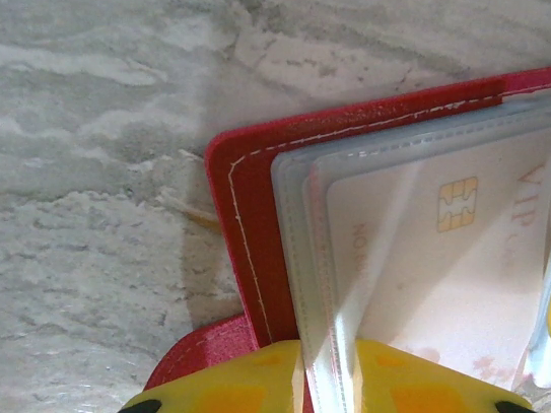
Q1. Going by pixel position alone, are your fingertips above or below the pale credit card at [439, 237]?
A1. Below.

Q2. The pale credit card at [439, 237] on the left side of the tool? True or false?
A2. False.

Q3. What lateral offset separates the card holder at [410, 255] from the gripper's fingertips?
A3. 0.7 inches right.

